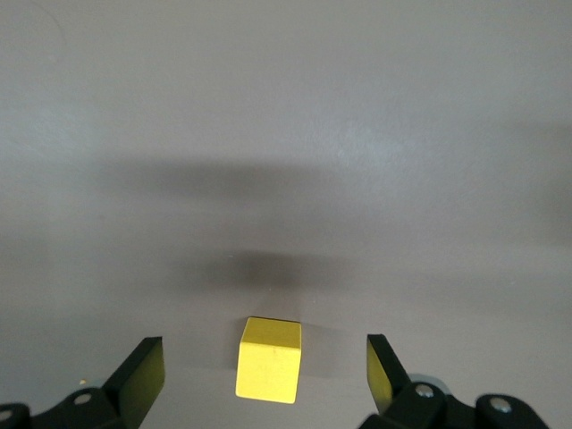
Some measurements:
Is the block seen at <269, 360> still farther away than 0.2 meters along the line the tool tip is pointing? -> No
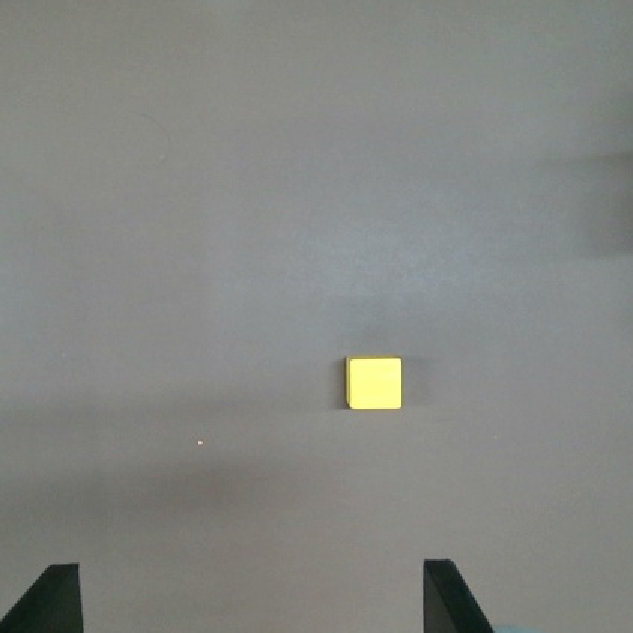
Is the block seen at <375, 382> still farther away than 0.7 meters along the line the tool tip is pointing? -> No
